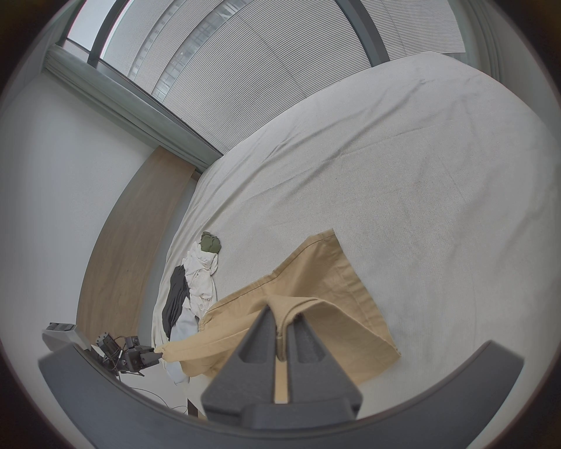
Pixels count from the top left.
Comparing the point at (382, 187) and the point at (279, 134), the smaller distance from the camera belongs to the point at (382, 187).
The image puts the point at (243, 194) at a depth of 57cm.
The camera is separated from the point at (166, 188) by 98cm.
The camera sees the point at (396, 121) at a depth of 29cm.
